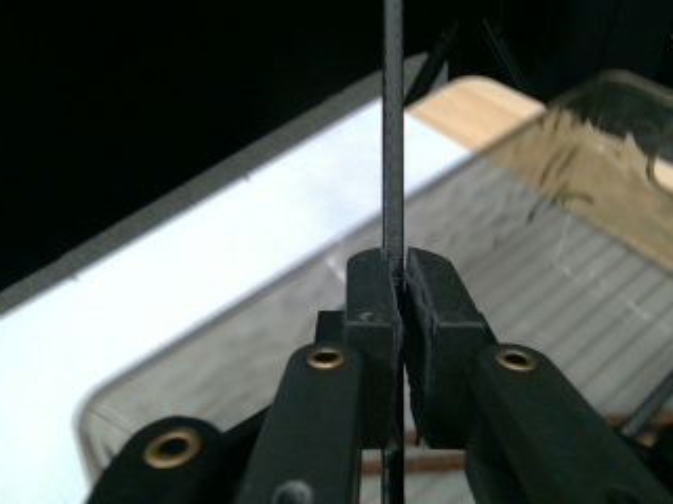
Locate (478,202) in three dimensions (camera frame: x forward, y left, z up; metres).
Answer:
(0.214, -0.067, 0.023)

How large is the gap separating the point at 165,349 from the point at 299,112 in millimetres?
1223

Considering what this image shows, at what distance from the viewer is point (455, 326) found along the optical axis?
0.072 m

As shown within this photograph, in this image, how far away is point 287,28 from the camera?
1140 mm

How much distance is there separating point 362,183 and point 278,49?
99.5 cm

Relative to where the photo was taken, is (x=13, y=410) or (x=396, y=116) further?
(x=13, y=410)

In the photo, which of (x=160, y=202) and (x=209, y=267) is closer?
(x=209, y=267)

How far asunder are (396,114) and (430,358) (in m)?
0.058

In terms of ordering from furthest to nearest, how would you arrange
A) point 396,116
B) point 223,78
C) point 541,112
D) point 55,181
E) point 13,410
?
point 223,78
point 55,181
point 13,410
point 541,112
point 396,116

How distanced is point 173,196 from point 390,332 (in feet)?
4.030

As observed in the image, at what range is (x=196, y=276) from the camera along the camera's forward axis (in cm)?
27.2

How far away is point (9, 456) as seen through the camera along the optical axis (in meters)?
0.222

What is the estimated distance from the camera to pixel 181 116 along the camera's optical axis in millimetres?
1114

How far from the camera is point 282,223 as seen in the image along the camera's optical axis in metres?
0.287

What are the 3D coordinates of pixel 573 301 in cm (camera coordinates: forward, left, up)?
(22.1, -11.7, -2.4)

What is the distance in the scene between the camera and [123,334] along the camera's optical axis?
0.837 ft

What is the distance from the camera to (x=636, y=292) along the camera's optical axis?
8.61 inches

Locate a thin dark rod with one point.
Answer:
(392,127)
